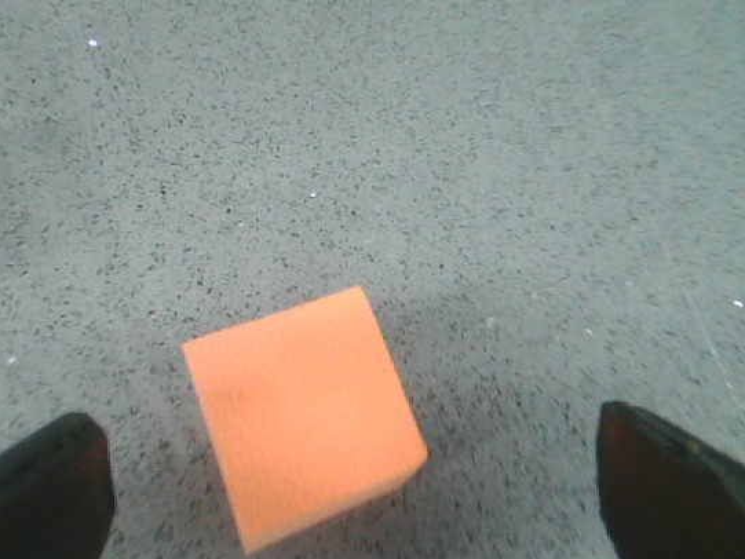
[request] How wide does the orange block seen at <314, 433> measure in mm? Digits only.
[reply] 57
